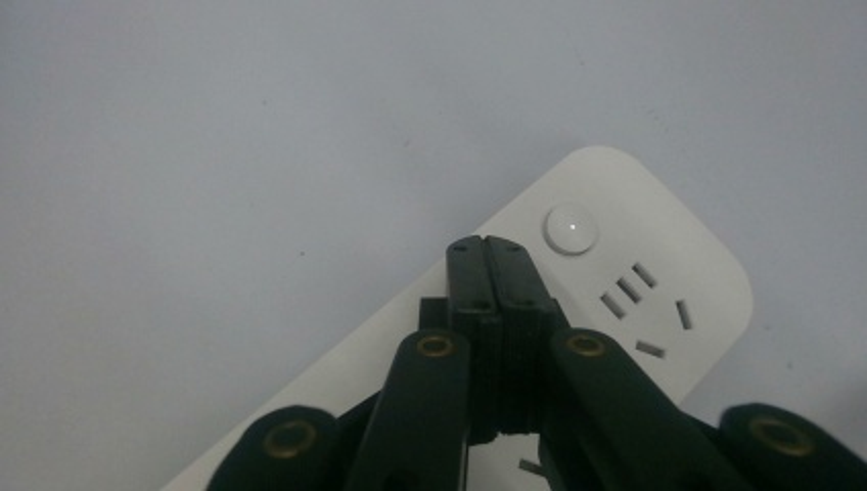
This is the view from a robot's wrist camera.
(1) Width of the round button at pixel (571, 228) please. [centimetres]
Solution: Approx. 1.5 cm
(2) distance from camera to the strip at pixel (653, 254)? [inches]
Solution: Approx. 5.0 in
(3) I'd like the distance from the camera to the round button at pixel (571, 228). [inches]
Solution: Approx. 5.0 in
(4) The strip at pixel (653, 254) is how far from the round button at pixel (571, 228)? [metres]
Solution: Approx. 0.025 m
